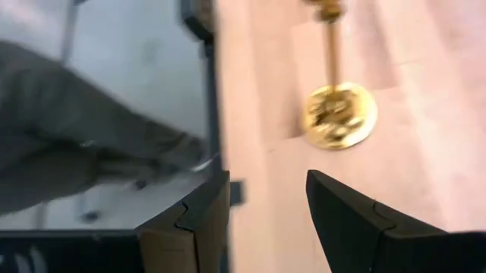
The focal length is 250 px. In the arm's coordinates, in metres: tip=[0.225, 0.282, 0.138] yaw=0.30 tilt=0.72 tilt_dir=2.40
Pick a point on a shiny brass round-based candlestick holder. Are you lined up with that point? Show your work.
Shiny brass round-based candlestick holder: at (339, 114)
Where the gripper would land, going straight down: (316, 190)
Error right in the picture ≈ 0.028 m
Error up in the picture ≈ 0.071 m
Picture right, in the arm's axes = (cos(yaw), sin(yaw)) = (cos(0.30), sin(0.30)) = (0.955, 0.296)
Picture up, in the arm's axes = (-sin(yaw), cos(yaw)) = (-0.296, 0.955)
Move = error right × picture right + error up × picture up = 0.028 × (0.955, 0.296) + 0.071 × (-0.296, 0.955) = (0.006, 0.076) m
Target = tip + move = (0.225, 0.282) + (0.006, 0.076) = (0.231, 0.358) m
Length of the move = √(0.006² + 0.076²) = 0.076 m
Lined up (within 0.02 m)? 0.076 ≥ 0.02, so no
